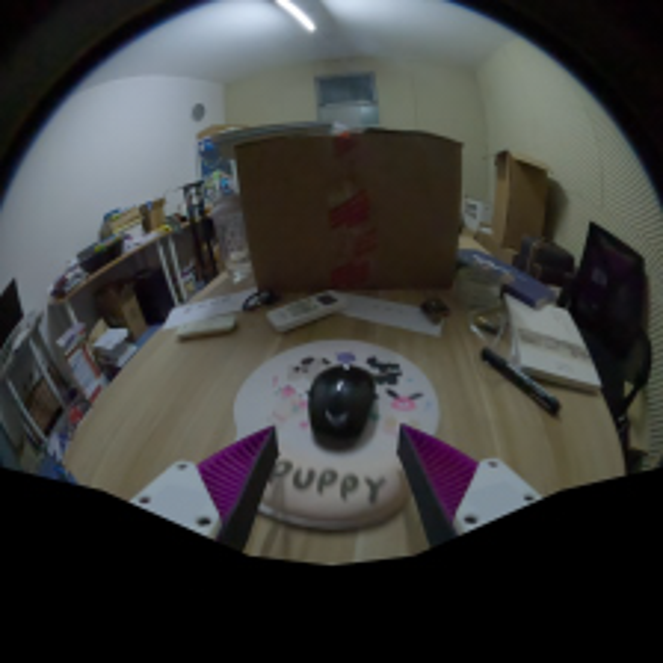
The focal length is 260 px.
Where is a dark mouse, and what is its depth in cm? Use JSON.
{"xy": [341, 398], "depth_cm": 24.0}
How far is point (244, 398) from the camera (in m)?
0.30
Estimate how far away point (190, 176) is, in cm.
265.7
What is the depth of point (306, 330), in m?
0.42
